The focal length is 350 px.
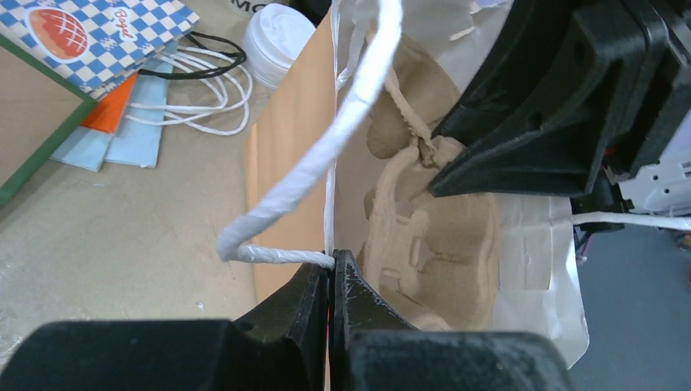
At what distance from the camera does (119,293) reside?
1.042 feet

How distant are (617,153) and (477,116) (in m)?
0.07

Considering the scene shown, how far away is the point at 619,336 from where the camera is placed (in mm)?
583

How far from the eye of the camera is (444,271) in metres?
0.22

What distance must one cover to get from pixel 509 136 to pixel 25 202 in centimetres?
38.9

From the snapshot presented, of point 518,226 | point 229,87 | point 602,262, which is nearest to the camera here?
point 518,226

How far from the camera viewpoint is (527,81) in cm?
17.3

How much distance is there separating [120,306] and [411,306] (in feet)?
0.89

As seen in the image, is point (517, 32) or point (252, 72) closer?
point (517, 32)

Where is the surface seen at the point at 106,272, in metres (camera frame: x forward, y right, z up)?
(0.318, -0.224, -0.067)

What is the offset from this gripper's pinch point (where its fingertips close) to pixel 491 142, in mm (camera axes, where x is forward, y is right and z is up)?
(18, 75, 52)

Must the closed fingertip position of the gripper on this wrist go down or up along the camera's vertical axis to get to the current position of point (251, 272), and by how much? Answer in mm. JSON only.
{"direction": "down", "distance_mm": 53}

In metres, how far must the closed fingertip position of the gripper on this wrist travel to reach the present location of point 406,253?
0.09

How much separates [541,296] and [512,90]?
0.13 metres

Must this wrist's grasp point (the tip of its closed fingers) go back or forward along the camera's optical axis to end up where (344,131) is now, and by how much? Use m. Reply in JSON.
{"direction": "back", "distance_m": 0.049}

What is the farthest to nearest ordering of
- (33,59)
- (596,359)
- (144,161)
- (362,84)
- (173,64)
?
(596,359), (173,64), (144,161), (33,59), (362,84)

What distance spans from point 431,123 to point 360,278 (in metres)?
0.16

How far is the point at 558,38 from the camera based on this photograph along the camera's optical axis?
0.501 ft

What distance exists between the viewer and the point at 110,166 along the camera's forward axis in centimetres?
33.9

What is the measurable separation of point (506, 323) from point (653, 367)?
2.008 feet

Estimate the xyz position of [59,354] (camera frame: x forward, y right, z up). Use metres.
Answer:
(0.031, -0.026, -0.014)

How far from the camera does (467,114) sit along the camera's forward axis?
19.1 cm

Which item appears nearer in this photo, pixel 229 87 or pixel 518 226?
pixel 518 226

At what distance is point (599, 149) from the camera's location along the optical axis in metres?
0.15

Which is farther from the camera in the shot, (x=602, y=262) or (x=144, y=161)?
(x=602, y=262)

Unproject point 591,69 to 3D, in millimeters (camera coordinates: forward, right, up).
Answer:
(109, 76, 41)

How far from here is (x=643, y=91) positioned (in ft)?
0.39
